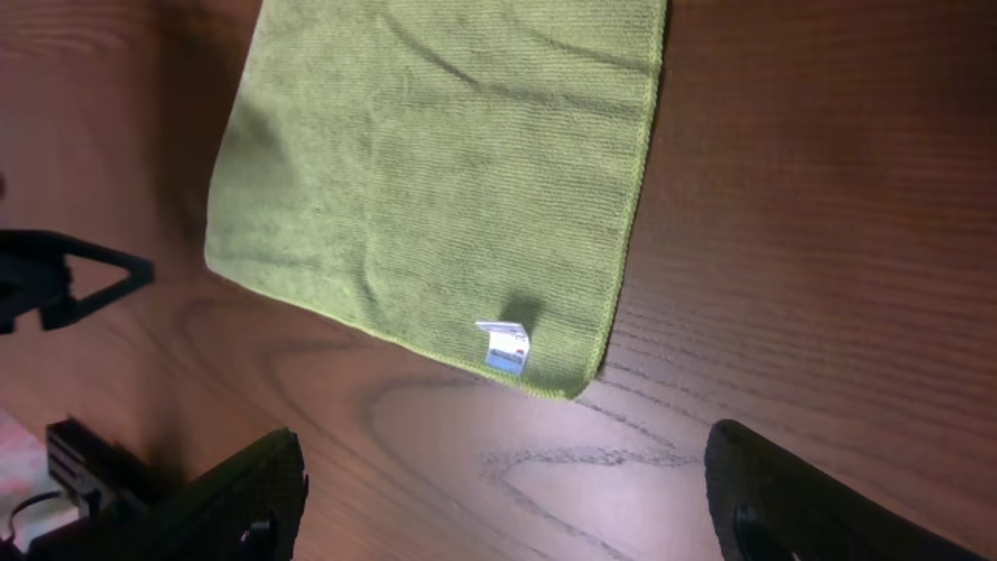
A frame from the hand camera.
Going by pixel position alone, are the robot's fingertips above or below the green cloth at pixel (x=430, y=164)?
below
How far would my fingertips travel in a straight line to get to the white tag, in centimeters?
15.5
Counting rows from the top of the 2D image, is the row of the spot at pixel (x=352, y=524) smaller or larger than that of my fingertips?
larger
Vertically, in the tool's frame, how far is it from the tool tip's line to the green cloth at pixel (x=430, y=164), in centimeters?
1.7 up
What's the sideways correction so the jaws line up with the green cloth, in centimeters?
3.4 left
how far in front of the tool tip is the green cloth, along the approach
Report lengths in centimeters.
18.9
